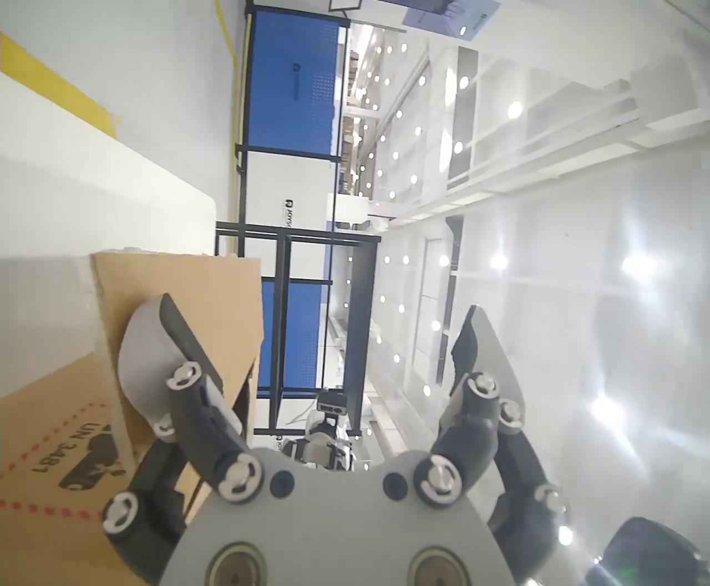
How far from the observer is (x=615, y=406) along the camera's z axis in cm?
318.8

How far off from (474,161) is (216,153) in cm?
441.0

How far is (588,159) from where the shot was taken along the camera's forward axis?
3.53 meters

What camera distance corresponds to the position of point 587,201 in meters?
3.71

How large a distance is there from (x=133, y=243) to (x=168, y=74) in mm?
1752

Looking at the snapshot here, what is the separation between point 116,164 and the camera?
0.28 metres

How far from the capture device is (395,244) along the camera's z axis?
6272mm

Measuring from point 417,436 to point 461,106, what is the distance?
643.8 centimetres

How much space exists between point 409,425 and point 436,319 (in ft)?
7.93

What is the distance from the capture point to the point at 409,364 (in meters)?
6.16

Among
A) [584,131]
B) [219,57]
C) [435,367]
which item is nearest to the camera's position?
[219,57]

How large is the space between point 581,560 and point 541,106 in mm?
6404

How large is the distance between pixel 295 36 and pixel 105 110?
8.616 ft

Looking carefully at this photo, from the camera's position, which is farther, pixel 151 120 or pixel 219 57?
pixel 219 57

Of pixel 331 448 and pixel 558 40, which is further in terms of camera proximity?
pixel 558 40

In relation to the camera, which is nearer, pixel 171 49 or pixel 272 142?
pixel 171 49

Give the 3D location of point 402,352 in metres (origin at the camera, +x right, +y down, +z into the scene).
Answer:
(1.513, 1.316, 6.372)

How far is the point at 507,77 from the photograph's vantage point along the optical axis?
3933mm

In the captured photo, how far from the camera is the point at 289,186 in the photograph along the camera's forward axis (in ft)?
9.71

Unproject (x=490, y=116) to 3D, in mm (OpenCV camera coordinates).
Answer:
(2529, -3033, 4258)

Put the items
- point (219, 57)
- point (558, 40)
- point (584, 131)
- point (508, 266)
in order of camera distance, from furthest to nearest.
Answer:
point (508, 266) → point (584, 131) → point (558, 40) → point (219, 57)

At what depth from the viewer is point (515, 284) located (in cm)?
454.7

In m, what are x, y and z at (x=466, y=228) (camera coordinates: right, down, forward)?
(2.537, -1.382, 5.230)
